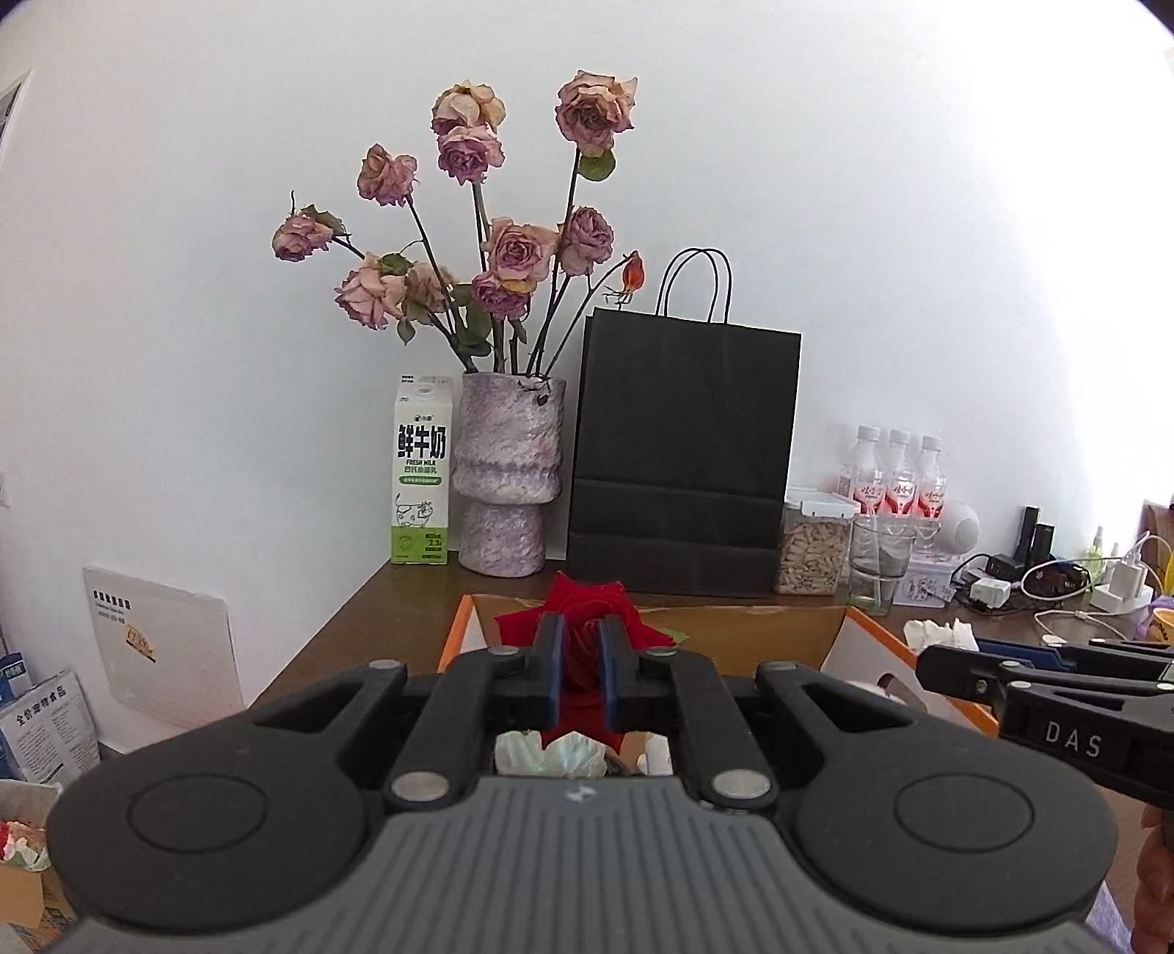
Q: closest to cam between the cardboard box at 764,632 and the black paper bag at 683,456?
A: the cardboard box
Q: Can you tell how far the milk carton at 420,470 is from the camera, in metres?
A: 0.645 metres
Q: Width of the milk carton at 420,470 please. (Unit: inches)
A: 2.8 inches
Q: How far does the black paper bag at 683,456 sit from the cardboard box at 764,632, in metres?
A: 0.255 metres
